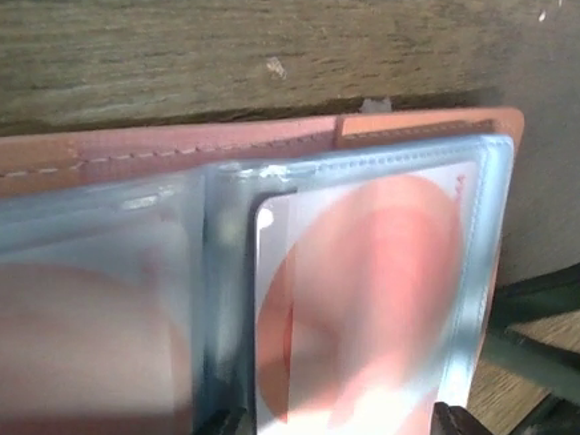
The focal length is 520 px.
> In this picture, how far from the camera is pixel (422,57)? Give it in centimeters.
Around 10.3 centimeters.
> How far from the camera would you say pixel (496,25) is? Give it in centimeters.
Looks like 11.6 centimeters.
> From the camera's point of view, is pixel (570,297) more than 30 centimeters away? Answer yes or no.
no
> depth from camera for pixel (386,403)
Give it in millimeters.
114 millimeters.
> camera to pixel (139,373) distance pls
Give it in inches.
It's 2.9 inches away.
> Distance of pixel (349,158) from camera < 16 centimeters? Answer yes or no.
yes
